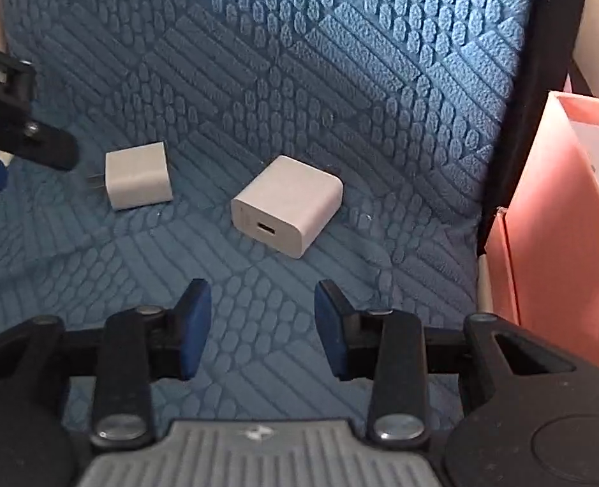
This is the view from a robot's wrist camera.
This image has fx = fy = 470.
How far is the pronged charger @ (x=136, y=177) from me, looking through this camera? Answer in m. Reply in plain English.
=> Relative to the camera, the pronged charger @ (x=136, y=177) sits at a depth of 0.28 meters.
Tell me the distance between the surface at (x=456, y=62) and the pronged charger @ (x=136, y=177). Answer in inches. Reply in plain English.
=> A straight line from the surface at (x=456, y=62) to the pronged charger @ (x=136, y=177) would be 8 inches long.
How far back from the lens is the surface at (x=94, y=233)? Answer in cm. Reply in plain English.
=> The distance between the lens and the surface at (x=94, y=233) is 27 centimeters.
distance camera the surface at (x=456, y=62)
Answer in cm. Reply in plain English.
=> The camera is separated from the surface at (x=456, y=62) by 22 centimeters.
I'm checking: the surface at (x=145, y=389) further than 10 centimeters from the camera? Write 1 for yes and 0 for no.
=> 0
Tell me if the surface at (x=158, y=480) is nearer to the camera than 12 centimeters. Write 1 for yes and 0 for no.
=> 1
